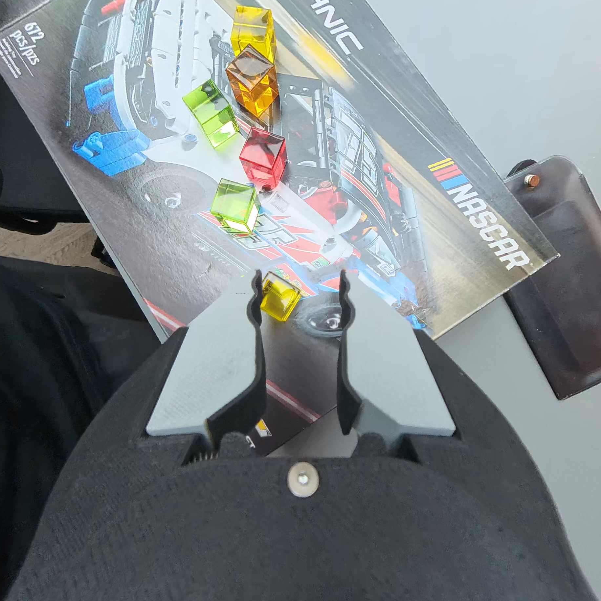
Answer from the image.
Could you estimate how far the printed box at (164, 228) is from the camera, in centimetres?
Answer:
19.6
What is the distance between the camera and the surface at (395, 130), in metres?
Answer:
0.193
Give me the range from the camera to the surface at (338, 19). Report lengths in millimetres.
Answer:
196
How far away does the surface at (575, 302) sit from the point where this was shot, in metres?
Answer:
0.245
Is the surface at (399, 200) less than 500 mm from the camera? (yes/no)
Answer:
Yes.
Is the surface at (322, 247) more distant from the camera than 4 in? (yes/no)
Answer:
Yes.
